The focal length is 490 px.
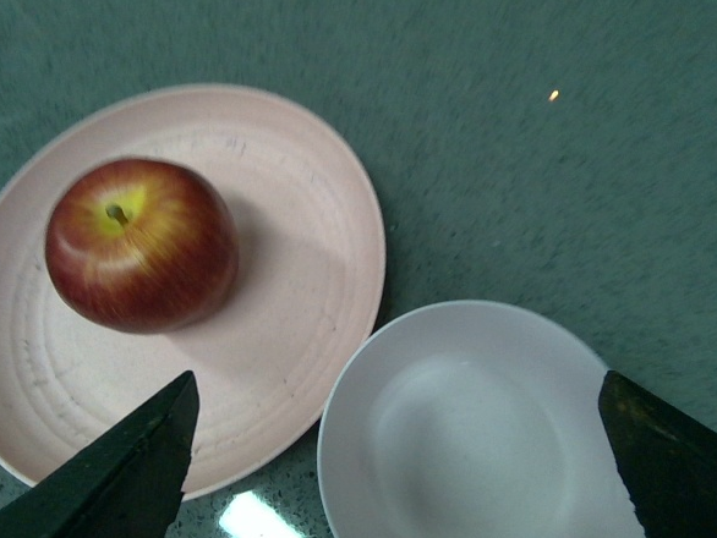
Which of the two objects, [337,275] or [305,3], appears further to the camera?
[305,3]

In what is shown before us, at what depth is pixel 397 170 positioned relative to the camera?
0.958 feet

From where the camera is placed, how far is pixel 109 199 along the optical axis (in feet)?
0.64

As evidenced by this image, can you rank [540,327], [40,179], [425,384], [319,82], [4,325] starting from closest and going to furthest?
[540,327]
[425,384]
[4,325]
[40,179]
[319,82]

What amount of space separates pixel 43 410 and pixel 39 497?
0.21 meters

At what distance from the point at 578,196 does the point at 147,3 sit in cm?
34.7

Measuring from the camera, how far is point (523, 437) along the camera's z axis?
0.22m

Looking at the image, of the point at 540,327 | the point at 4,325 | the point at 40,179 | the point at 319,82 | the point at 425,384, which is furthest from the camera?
the point at 319,82

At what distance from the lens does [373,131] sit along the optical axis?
1.002ft

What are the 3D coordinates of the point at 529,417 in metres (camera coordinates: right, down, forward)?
(0.077, 0.067, 0.219)

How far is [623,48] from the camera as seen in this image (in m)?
0.31

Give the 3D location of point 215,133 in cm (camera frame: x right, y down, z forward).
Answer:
(-8.7, -8.2, 29.6)

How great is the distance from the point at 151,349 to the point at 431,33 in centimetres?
27.0

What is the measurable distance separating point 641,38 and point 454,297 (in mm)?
215

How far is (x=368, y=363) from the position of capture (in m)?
0.20

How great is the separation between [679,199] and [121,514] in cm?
29.4

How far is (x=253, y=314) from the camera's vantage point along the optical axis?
256 mm

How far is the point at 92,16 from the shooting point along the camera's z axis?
377 millimetres

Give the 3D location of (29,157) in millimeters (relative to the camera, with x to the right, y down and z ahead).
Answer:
(-220, -75, 321)

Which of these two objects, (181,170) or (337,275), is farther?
(337,275)

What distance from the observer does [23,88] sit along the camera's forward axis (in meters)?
0.35

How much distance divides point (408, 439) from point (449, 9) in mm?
289

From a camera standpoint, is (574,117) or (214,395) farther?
(574,117)
